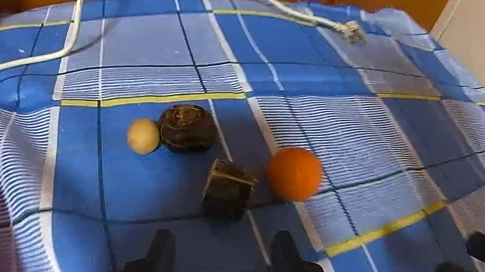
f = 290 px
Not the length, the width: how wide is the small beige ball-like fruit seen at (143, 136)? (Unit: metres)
Best guess: 0.023 metres.
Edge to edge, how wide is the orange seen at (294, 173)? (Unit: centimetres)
About 4.0 centimetres across.
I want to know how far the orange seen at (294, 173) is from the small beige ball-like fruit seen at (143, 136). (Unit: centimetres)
About 10.6 centimetres, straight-line.
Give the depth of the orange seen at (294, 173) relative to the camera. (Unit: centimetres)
Somewhere near 19.1 centimetres.
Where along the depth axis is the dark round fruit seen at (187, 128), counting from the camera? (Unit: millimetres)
204 millimetres or so.
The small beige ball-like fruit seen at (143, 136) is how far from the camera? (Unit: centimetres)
I'd say 19.5 centimetres.
